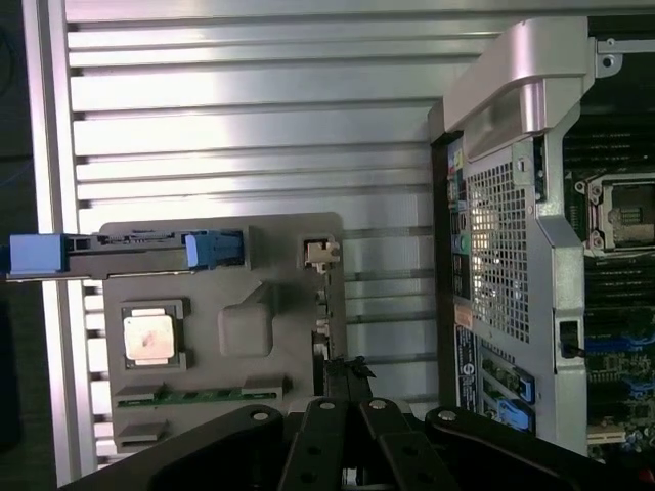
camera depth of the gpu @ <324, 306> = 29.8cm
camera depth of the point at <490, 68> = 23.5cm
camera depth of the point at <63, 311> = 37.0cm
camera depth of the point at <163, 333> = 34.9cm
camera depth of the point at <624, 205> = 35.8cm
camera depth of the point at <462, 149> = 32.6cm
